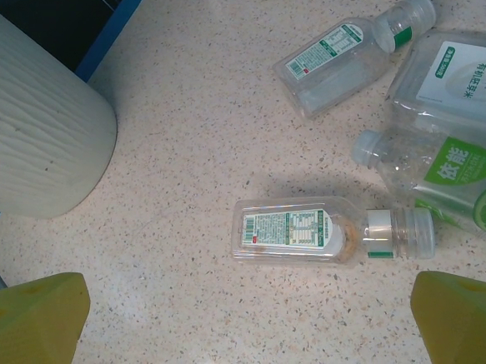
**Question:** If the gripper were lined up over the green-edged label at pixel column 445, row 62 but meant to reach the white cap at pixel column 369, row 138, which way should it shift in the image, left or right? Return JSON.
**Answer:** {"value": "left"}

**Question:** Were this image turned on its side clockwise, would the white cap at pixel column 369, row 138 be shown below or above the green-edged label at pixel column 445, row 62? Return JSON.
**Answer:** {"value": "above"}

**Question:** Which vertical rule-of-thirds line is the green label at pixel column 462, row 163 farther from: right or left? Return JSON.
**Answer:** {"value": "left"}

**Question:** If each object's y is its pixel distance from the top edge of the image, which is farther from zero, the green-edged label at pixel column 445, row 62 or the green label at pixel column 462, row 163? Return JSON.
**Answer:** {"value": "the green label"}

